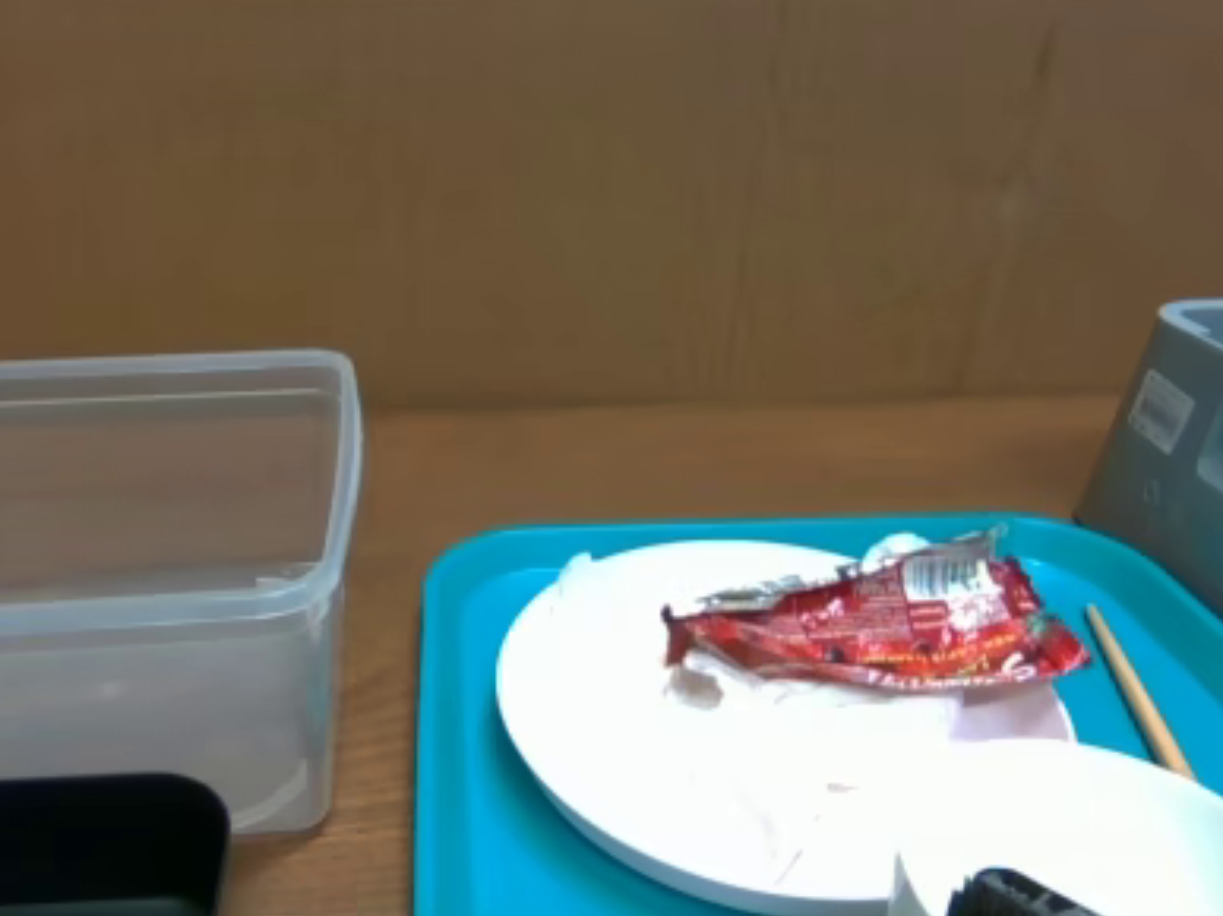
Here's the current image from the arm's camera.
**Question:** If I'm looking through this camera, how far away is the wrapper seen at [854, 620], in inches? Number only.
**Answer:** 13.6

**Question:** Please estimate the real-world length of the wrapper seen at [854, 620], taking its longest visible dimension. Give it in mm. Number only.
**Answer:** 134

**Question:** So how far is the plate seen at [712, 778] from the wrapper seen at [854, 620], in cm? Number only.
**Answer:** 7.2

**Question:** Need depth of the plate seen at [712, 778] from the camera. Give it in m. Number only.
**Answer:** 0.335

